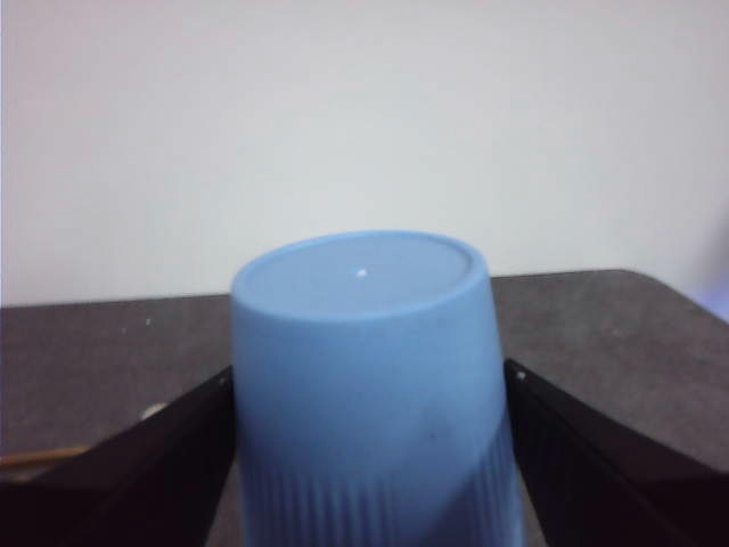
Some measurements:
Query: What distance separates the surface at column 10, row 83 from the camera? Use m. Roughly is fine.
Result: It's about 0.51 m away.
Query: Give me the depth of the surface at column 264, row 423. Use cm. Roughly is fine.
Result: Roughly 10 cm from the viewpoint.
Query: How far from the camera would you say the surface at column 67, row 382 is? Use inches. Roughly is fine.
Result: The surface at column 67, row 382 sits about 20 in away.
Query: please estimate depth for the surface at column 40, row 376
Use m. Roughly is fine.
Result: I'd say 0.51 m.
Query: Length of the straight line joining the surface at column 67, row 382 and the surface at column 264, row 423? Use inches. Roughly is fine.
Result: Around 20 in, point to point.
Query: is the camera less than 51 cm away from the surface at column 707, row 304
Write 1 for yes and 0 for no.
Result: 0
